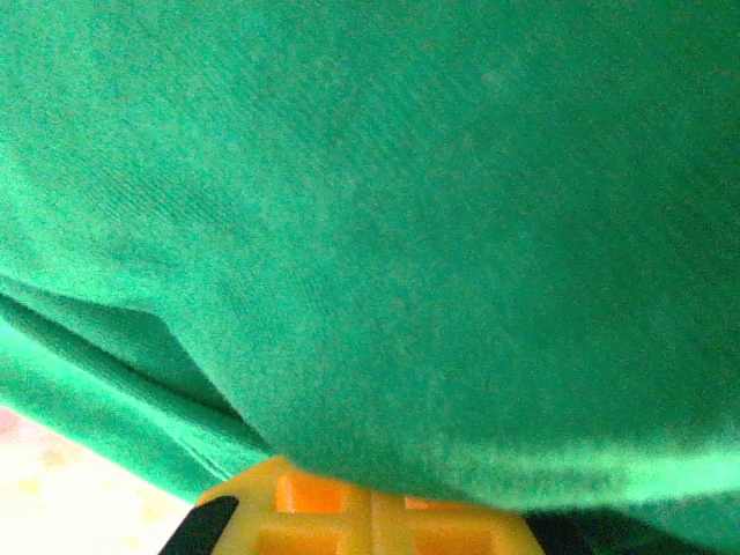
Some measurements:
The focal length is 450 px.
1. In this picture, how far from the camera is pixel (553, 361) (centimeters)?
~5.8 cm
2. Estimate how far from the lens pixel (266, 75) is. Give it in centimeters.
~6.0 cm
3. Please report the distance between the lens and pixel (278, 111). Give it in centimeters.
~6.2 cm
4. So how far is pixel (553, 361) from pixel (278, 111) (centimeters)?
~5.0 cm
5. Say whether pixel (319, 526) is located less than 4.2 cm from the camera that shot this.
no
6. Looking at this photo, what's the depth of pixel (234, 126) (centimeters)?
~6.5 cm
